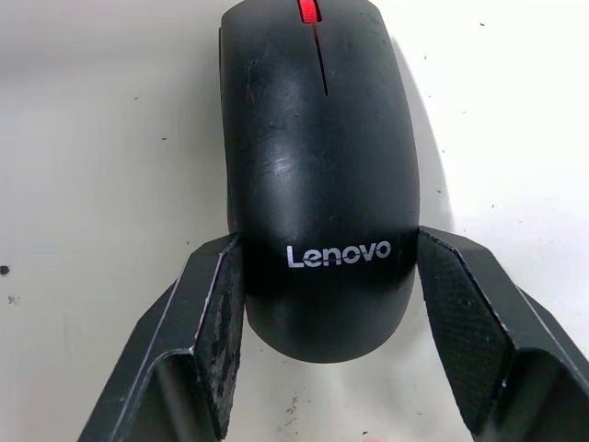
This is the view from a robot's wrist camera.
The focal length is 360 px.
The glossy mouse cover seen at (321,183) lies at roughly nine centimetres from the camera.
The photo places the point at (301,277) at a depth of nine centimetres.
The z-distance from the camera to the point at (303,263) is nine centimetres.
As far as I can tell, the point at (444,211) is thirteen centimetres from the camera.
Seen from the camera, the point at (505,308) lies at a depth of six centimetres.
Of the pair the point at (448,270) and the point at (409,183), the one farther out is the point at (409,183).
